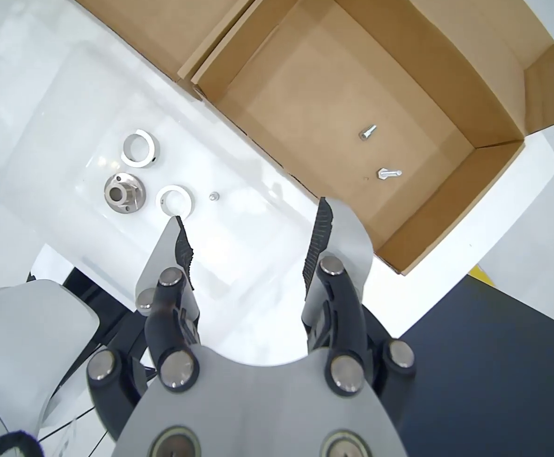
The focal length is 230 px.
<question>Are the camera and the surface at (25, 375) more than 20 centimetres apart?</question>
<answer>Yep.</answer>
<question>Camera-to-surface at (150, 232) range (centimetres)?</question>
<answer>About 31.3 centimetres.</answer>
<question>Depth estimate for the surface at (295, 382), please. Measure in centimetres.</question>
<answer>About 5.8 centimetres.</answer>
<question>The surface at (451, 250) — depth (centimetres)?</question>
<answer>About 33.6 centimetres.</answer>
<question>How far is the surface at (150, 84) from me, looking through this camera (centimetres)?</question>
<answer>About 26.9 centimetres.</answer>
